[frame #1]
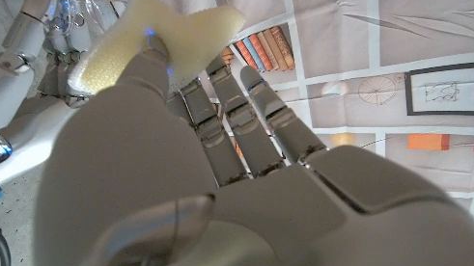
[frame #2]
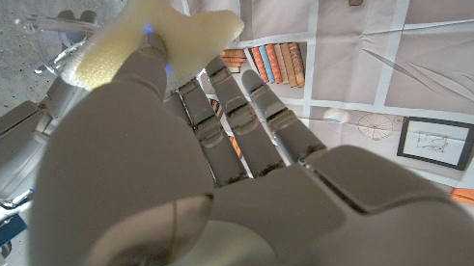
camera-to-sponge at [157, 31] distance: 11.3 cm.
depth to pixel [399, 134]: 53.9 cm.
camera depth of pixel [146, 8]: 11.0 cm.
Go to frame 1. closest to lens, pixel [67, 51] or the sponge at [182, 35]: The sponge at [182, 35].
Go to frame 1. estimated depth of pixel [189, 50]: 12.1 cm.
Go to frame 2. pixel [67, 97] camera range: 13.1 cm.
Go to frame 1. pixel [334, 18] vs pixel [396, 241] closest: Pixel [396, 241].
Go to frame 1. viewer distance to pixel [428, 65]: 46.3 cm.
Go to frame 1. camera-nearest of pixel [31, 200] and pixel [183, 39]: Pixel [183, 39].
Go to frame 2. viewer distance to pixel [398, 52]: 46.6 cm.
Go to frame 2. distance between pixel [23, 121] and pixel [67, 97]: 9.7 cm.
